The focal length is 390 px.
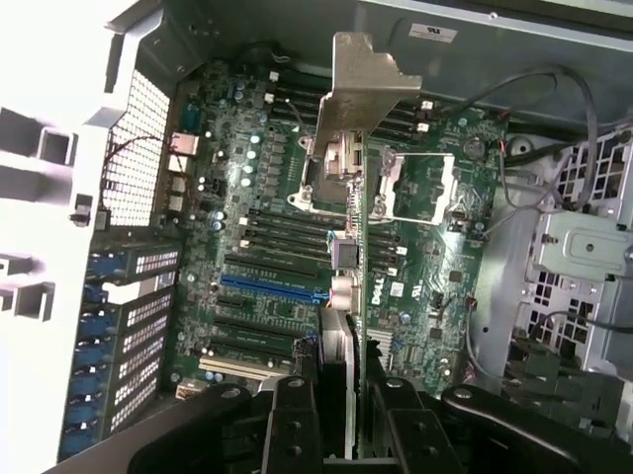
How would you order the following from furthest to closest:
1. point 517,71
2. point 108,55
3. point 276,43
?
point 276,43
point 517,71
point 108,55

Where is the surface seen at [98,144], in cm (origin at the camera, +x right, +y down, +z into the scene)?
(-12.6, -5.7, 22.5)

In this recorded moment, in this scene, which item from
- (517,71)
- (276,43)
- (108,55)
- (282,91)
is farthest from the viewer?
(282,91)

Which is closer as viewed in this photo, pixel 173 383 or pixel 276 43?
pixel 276 43

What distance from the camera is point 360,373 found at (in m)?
0.122

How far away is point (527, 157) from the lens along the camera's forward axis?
1.252 feet

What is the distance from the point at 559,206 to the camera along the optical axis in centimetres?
35.8

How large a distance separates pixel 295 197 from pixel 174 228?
11.9 cm

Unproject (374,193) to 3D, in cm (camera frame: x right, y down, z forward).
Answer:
(5.6, -4.6, 37.0)

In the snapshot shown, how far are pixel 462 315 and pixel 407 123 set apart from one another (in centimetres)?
19.1

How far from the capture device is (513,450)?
0.087m

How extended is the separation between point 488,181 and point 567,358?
170 millimetres

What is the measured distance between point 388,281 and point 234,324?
153 millimetres

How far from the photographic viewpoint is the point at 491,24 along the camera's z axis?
0.732 ft

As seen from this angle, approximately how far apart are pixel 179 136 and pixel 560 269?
0.331 meters

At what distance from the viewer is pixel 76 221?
226 millimetres

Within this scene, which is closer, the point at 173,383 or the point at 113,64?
the point at 113,64

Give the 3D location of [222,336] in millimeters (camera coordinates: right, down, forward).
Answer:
(-91, 92, 378)

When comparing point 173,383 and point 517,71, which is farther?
point 173,383

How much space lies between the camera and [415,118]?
36.1 cm

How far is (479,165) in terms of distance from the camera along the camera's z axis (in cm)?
37.0

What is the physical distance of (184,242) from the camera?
376mm

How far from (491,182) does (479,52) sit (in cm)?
13.4
